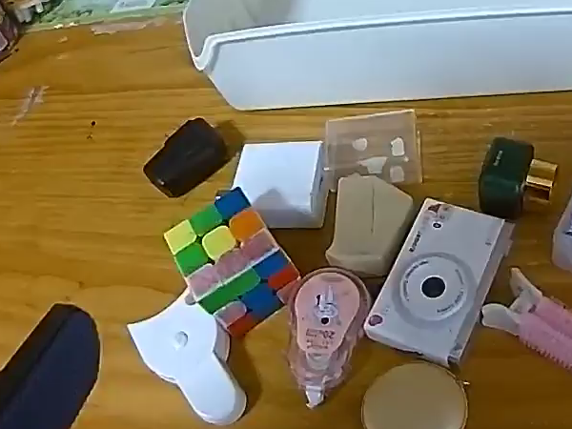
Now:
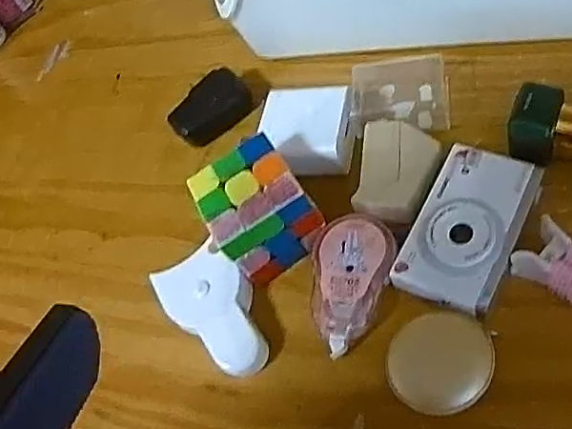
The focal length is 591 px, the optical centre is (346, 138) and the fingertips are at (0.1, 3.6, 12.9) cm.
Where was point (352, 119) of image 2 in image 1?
[325, 174]
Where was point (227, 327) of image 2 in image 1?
[205, 377]
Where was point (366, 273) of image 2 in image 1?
[341, 325]
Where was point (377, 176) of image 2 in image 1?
[350, 230]
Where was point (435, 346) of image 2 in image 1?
[409, 396]
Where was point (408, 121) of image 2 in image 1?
[380, 176]
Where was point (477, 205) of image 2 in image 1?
[448, 259]
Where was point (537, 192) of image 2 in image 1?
[507, 245]
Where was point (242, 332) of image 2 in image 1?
[220, 381]
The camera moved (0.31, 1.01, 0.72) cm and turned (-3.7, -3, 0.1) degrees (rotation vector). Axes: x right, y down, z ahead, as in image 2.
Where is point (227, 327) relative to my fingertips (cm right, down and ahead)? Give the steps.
In image 1: (205, 377)
Lens distortion: too large to triangulate
Depth by eye ~ 30.9 cm
Right of the camera ~ -6.5 cm
Down from the camera ~ 10.4 cm
Offset = (right, down, depth) - fingertips = (-6.5, 10.4, 30.9) - (0.1, 3.6, 12.9) = (-6.6, 6.8, 18.0) cm
Is that point where the fingertips would close? no
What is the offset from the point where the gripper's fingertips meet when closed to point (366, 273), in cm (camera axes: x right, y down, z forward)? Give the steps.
In image 1: (341, 325)
Lens distortion: too large to triangulate
Depth by eye ~ 30.9 cm
Right of the camera ~ 1.1 cm
Down from the camera ~ 7.2 cm
Offset = (right, down, depth) - fingertips = (1.1, 7.2, 30.9) - (0.1, 3.6, 12.9) = (1.0, 3.6, 18.0) cm
Is that point where the fingertips would close? no
